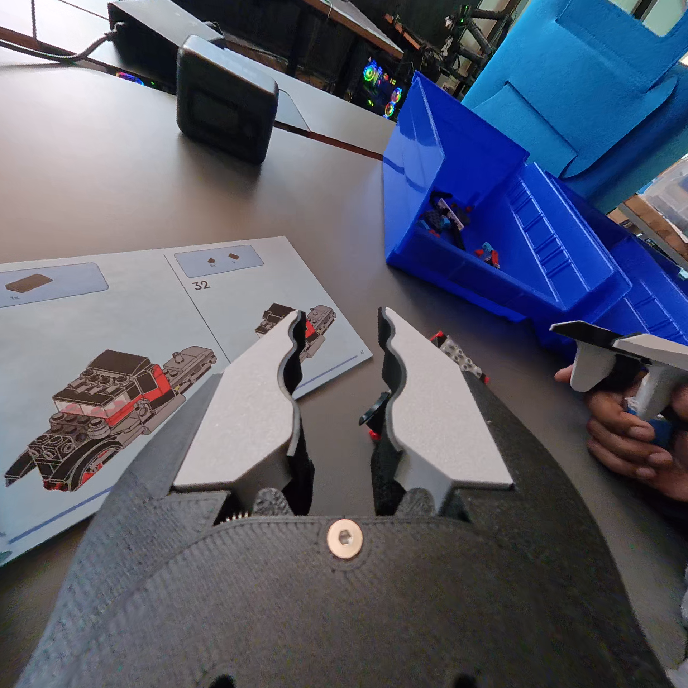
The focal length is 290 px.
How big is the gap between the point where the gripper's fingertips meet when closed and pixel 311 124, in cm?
37.2

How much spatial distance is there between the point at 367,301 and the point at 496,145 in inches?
14.45

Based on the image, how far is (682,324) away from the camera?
38.7 centimetres

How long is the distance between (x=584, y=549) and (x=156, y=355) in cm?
17.2

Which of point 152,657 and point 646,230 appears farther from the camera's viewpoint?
point 646,230

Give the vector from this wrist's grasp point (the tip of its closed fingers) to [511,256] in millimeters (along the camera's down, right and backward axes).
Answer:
(-103, 228, -239)

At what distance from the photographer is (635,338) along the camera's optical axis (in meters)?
0.195

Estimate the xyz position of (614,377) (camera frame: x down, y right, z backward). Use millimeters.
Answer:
(30, 246, -263)

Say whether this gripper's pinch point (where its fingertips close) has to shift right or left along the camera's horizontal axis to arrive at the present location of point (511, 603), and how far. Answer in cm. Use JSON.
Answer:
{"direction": "right", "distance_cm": 2.5}

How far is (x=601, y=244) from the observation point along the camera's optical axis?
12.11 inches

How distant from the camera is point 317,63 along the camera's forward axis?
306.8 cm

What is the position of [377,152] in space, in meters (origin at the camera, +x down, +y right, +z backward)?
(-0.300, 0.052, -0.451)

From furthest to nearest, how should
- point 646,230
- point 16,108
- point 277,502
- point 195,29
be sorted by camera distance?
1. point 646,230
2. point 195,29
3. point 16,108
4. point 277,502

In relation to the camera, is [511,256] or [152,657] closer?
[152,657]

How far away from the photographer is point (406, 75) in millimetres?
2731

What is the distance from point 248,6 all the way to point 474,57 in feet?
6.506

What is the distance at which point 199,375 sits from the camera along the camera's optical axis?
0.500 ft

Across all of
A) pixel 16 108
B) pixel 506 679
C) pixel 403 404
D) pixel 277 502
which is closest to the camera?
pixel 506 679

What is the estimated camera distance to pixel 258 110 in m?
0.242

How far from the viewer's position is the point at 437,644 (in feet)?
0.130

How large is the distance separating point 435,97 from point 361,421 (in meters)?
0.443

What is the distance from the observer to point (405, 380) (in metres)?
0.091

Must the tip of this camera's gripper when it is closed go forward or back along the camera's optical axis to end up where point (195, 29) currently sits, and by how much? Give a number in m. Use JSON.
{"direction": "forward", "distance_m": 0.165}

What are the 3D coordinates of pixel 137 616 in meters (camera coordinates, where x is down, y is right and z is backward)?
(0.040, -0.030, -0.042)

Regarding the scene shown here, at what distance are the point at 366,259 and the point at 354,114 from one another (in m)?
0.376

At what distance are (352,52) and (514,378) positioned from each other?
2.486 m

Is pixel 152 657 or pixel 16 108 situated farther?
pixel 16 108
